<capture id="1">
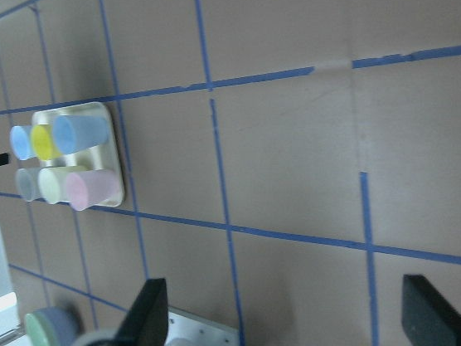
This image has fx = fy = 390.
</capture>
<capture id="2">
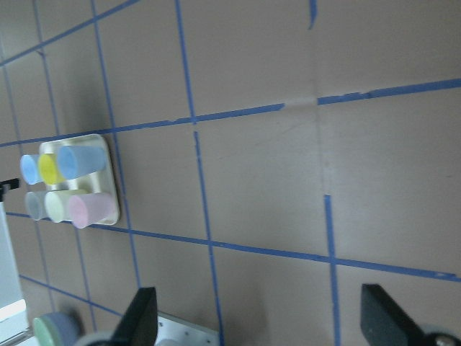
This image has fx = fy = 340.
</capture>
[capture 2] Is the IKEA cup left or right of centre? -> left
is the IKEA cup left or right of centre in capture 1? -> left
